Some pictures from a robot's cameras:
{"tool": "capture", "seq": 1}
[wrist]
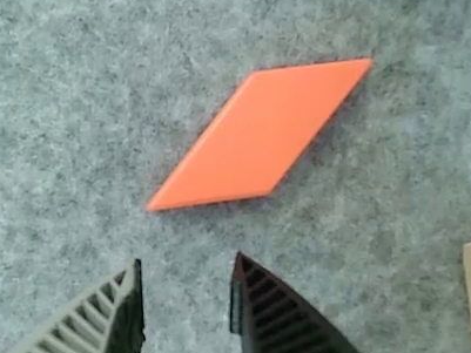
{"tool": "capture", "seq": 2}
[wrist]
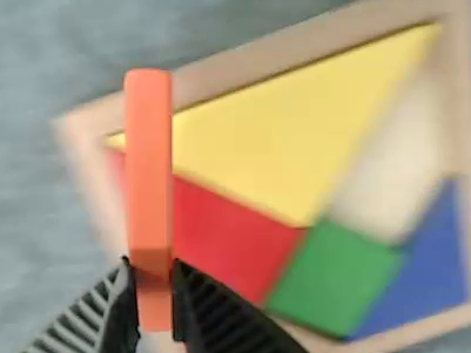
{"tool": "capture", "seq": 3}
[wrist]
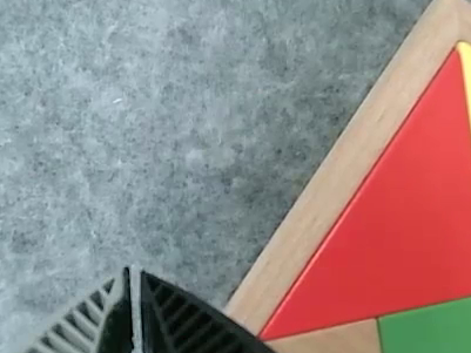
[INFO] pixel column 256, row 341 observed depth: 0.103 m
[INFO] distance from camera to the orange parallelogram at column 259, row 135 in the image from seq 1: 0.152 m
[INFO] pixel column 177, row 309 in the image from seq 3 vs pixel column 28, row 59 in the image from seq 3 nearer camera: pixel column 177, row 309 in the image from seq 3
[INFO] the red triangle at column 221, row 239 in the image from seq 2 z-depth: 0.176 m
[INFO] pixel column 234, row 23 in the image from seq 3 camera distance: 0.150 m
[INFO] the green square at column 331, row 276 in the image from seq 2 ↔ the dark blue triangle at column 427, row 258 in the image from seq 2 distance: 0.033 m
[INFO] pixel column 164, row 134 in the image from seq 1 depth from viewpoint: 0.156 m
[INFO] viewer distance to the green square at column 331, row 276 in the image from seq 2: 0.183 m
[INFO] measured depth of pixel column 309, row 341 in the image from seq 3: 0.148 m
